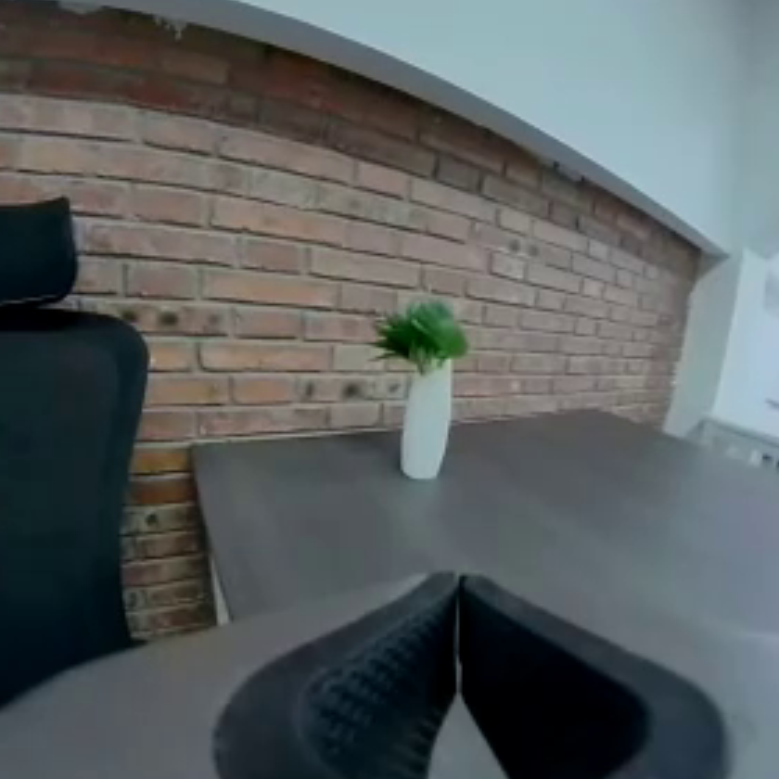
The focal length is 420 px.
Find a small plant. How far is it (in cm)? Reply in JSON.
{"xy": [427, 332], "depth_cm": 61.5}
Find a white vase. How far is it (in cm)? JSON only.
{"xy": [432, 388], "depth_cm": 66.2}
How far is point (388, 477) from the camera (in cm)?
67.4
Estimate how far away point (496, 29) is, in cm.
67.9
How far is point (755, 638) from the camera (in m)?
0.368
